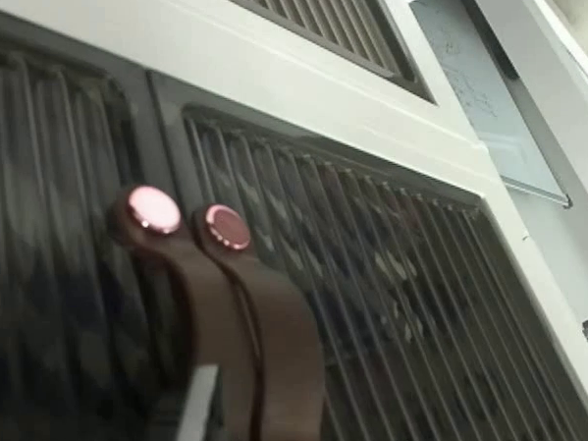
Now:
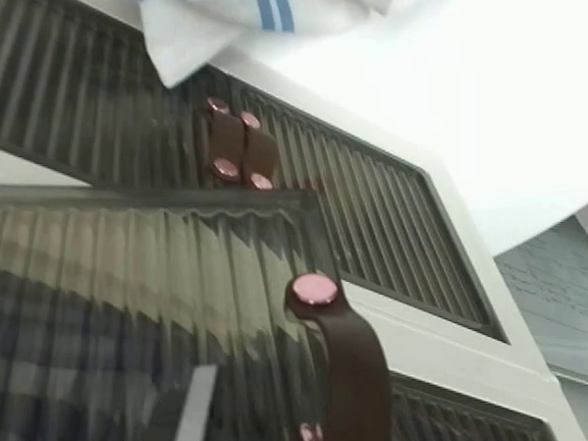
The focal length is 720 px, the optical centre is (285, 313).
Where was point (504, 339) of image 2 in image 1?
[428, 97]
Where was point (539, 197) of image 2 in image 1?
out of view
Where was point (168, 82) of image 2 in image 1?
out of view
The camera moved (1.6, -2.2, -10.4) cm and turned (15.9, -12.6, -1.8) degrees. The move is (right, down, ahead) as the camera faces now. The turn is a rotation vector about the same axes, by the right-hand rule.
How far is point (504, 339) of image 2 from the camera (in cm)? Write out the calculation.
In image 1: (428, 97)
Lens distortion: small
Without the rotation = (428, 97) rotated by (-15.9, 12.6, 1.8) degrees = (597, 303)
Shift in x = 597 - 504 = 93 px
Pixels from centre = 597 - 285 = 312 px
Depth = (focal length * move right - pixels from centre * move ahead) / shift = (720 * 1.6 - 312 * (-10.4)) / 93 = (1152 - (-3244.8)) / 93 = 4396.8 / 93 = 47.3 cm
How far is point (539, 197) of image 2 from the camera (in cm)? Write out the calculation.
In image 1: out of view, so can't triangulate
Depth by eye: about 75.7 cm
